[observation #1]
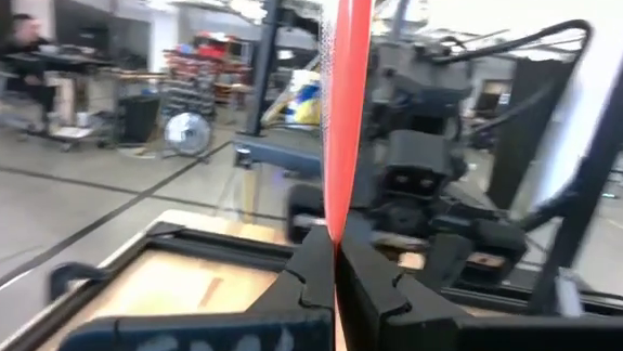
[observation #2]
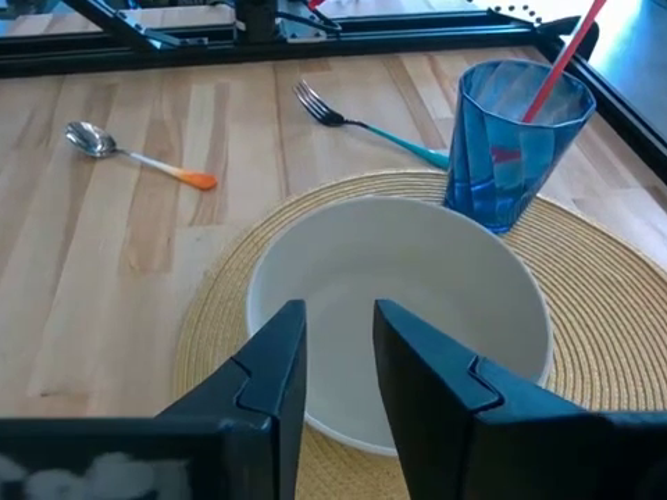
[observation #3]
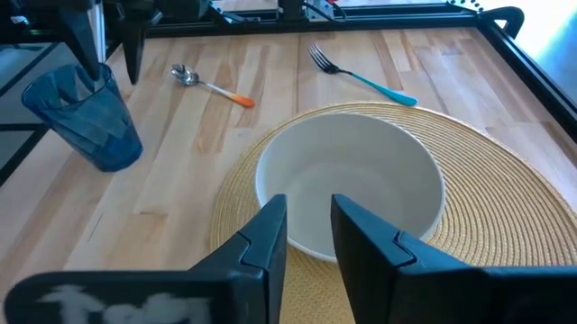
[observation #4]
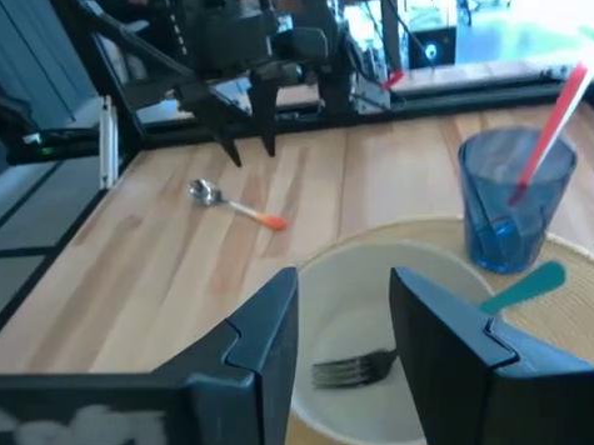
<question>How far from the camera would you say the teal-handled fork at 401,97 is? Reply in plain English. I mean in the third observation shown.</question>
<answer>Roughly 0.43 metres from the viewpoint.</answer>
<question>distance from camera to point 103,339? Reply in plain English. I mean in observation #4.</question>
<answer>Looks like 0.42 metres.</answer>
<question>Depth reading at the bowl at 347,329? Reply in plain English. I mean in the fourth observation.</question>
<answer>0.36 metres from the camera.</answer>
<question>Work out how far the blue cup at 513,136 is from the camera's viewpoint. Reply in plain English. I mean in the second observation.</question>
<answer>It's about 0.30 metres away.</answer>
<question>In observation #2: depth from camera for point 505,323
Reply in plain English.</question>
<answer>It's roughly 0.28 metres from the lens.</answer>
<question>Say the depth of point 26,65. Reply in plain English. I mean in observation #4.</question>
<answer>Looks like 3.00 metres.</answer>
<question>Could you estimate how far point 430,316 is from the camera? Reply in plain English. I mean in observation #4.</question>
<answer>It's 0.08 metres away.</answer>
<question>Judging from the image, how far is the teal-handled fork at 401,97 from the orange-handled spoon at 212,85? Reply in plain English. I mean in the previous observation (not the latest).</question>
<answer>About 0.30 metres, straight-line.</answer>
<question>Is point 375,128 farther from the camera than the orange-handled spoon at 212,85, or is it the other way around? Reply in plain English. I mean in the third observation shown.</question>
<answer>The orange-handled spoon at 212,85 is further.</answer>
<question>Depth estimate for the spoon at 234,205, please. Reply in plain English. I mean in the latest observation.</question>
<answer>That's 0.55 metres.</answer>
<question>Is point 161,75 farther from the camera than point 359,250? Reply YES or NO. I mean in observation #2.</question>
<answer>YES</answer>
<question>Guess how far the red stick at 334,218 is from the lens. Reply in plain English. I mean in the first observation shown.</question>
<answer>The red stick at 334,218 sits about 0.10 metres away.</answer>
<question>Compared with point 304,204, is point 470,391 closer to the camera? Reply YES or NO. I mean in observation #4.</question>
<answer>YES</answer>
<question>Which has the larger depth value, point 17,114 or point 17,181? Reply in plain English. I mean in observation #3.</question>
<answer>Point 17,114 is the farther one.</answer>
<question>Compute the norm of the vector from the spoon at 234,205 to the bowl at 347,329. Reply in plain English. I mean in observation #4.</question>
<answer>~0.25 metres</answer>
